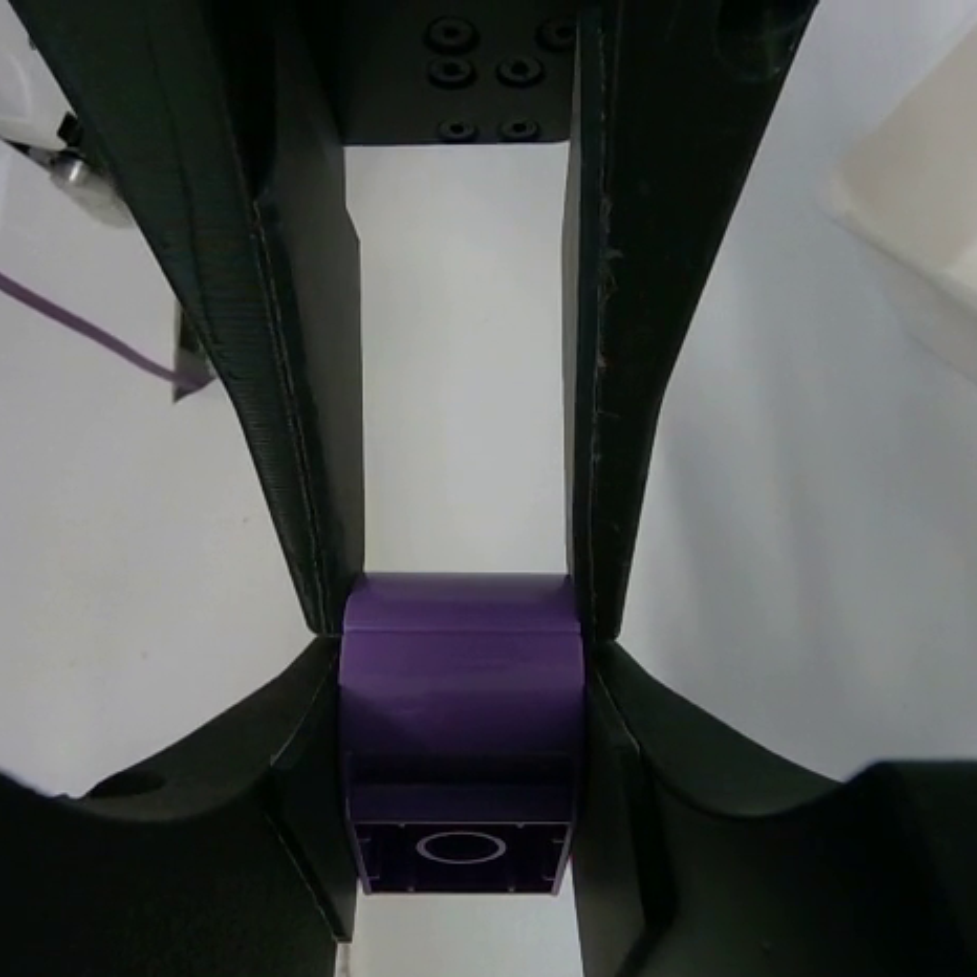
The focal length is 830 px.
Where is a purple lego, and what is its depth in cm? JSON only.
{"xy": [460, 680], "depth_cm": 10.8}
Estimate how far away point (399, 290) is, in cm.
48.2
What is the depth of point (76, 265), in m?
0.704
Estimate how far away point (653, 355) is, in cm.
9.2
